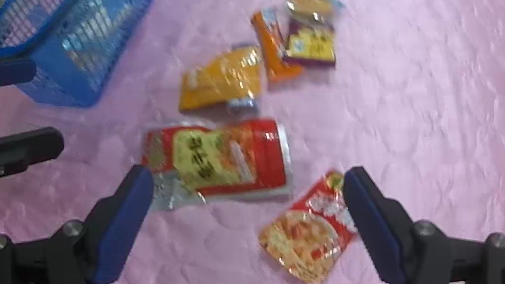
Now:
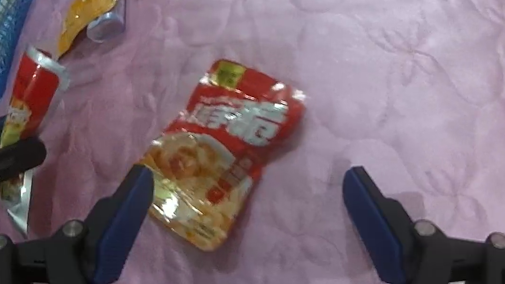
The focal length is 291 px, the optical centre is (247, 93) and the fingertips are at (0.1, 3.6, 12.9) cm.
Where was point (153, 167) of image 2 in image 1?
[280, 228]
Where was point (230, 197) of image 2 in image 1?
[326, 257]
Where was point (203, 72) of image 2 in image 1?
[321, 174]
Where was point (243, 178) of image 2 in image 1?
[335, 247]
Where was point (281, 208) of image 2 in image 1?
[352, 268]
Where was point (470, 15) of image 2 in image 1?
[479, 179]
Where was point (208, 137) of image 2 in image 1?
[323, 219]
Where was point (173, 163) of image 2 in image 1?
[293, 229]
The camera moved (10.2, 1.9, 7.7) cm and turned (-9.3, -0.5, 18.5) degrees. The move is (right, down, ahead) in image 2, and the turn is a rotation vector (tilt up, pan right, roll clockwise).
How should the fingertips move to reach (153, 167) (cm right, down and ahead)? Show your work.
Match in image 1: (280, 228)
Lens distortion: too large to triangulate
Depth by eye ~ 13.6 cm
Right of the camera ~ -4.6 cm
Down from the camera ~ 3.7 cm
From the fingertips = (right, down, depth) - fingertips = (-4.6, 3.7, 13.6) - (0.1, 3.6, 12.9) = (-4.7, 0.1, 0.7) cm
Between the fingers? maybe
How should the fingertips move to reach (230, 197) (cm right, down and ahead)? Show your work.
Match in image 1: (326, 257)
Lens distortion: too large to triangulate
Depth by eye ~ 12.4 cm
Right of the camera ~ -0.8 cm
Down from the camera ~ 4.6 cm
From the fingertips = (right, down, depth) - fingertips = (-0.8, 4.6, 12.4) - (0.1, 3.6, 12.9) = (-0.9, 1.0, -0.5) cm
Between the fingers? yes
